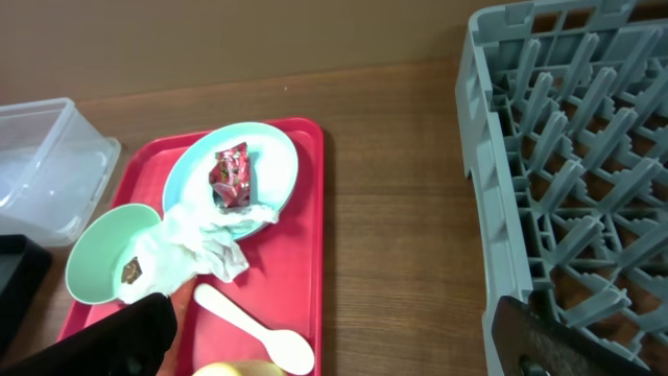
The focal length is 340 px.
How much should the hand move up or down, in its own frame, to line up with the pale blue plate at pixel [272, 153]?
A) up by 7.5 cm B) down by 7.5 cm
B)
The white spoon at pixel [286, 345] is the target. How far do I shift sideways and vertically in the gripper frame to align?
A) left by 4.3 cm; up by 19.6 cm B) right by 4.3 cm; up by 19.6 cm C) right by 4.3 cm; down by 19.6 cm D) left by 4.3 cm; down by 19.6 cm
D)
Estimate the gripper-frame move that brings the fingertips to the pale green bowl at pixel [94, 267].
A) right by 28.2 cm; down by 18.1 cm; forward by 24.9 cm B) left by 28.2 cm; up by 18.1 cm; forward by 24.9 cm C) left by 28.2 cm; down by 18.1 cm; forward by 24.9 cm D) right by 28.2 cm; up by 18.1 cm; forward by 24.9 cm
C)
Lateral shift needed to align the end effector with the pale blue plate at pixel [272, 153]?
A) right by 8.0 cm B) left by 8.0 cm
B)
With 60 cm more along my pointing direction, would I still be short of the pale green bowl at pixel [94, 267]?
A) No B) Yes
A)
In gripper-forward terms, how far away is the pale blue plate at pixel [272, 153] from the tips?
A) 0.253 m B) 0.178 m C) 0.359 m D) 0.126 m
C)
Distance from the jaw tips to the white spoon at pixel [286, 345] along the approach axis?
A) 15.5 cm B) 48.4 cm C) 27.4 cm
A)
